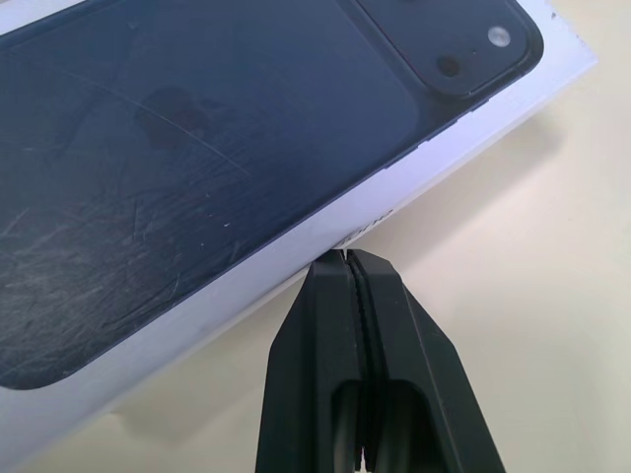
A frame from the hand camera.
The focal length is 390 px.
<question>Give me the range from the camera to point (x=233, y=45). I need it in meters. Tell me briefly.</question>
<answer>0.100 m.</answer>
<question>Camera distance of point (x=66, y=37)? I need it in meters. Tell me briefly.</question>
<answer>Estimated at 0.096 m.</answer>
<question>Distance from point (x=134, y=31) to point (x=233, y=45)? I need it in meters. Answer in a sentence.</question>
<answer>That's roughly 0.026 m.</answer>
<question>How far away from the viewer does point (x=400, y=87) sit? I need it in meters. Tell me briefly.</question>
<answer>About 0.101 m from the camera.</answer>
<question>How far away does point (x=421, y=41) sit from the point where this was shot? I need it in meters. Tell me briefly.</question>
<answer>About 0.106 m from the camera.</answer>
